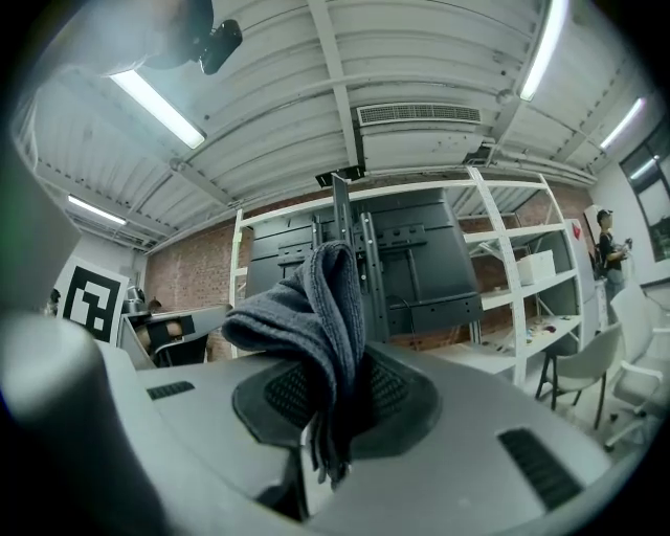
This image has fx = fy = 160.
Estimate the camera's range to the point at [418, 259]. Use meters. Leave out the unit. 0.64
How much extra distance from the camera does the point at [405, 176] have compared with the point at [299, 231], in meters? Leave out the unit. 0.84
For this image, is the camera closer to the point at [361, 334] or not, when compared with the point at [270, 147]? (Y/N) Y.
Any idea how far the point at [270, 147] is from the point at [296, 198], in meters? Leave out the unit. 0.71
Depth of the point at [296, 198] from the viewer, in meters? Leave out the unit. 1.97
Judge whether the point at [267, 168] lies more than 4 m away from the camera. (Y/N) N.
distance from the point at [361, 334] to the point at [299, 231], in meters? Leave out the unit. 0.82
